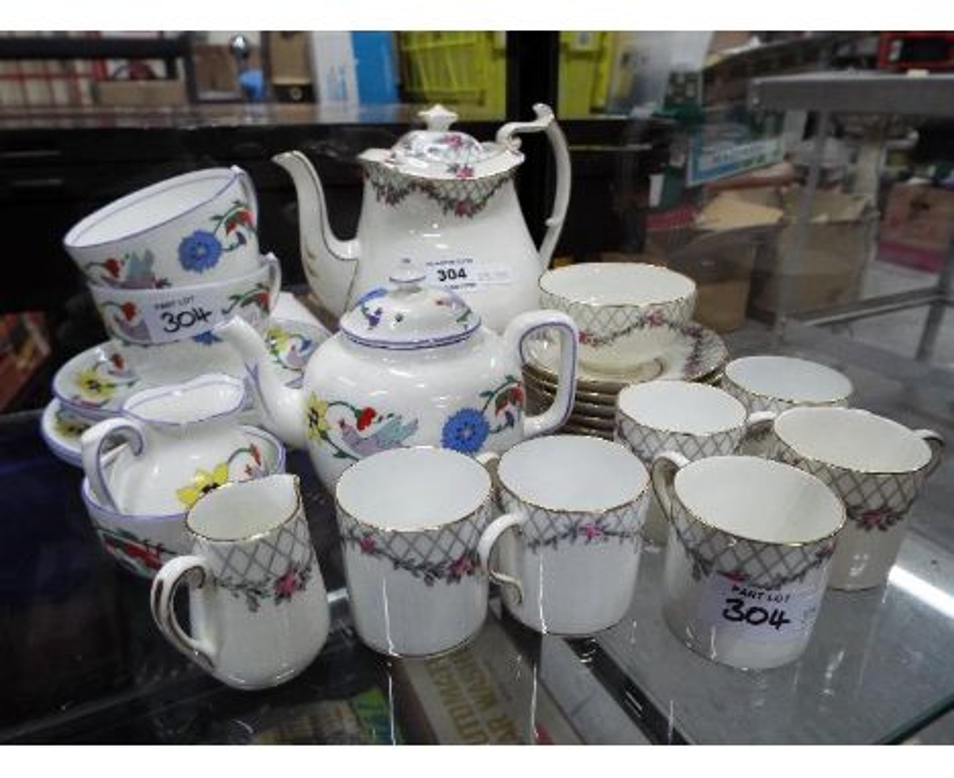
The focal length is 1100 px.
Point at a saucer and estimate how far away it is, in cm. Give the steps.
Pixel: (119, 381)
Endpoints: (54, 392), (327, 339)
Size in pixels = √((327 − 54)² + (392 − 339)²) = 278 px
Actual size ≈ 12.4 cm
Distance from the camera = focal length × actual size / size in pixels = 1100 × 12.4 / 278 = 49.1 cm
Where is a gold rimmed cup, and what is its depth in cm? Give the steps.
Pixel: (745, 554)
Endpoints: (730, 457), (761, 669)
Size in pixels = √((761 − 730)² + (669 − 457)²) = 214 px
Actual size ≈ 7.1 cm
Distance from the camera = focal length × actual size / size in pixels = 1100 × 7.1 / 214 = 36.5 cm
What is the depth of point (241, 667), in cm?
35.9
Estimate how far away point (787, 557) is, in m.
0.347
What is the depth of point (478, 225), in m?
0.469
